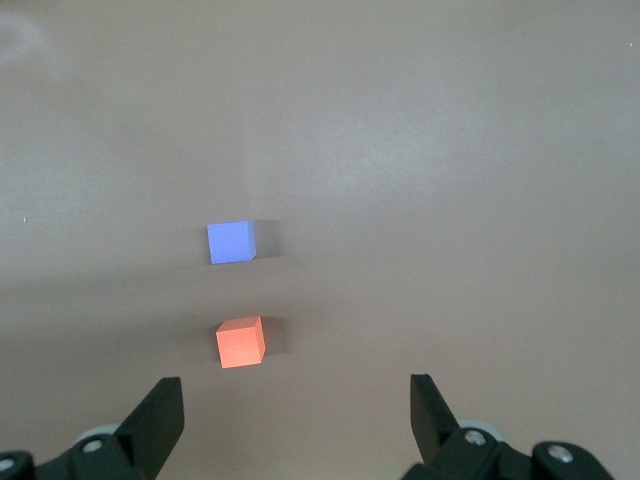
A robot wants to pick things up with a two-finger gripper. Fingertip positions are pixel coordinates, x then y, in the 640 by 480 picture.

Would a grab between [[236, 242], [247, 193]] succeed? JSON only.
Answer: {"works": false, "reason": "finger_hits_object"}

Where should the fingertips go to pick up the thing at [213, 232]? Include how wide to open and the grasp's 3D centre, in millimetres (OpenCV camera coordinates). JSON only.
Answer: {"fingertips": [[233, 214], [235, 265]], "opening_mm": 79, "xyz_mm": [-138, -2, 607]}

